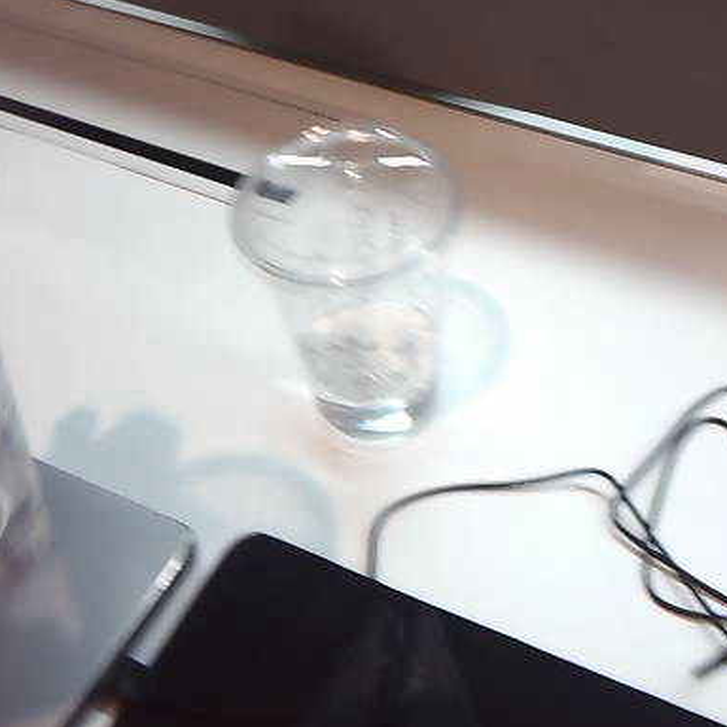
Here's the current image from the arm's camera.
Compared with the jaws, is the cup near column 347, row 214 on the left or the right? Answer: left
How deep is the cup near column 347, row 214 relative to the fingertips, in the gripper's pointing direction, in inches? Leave out the unit. Answer: 10.4
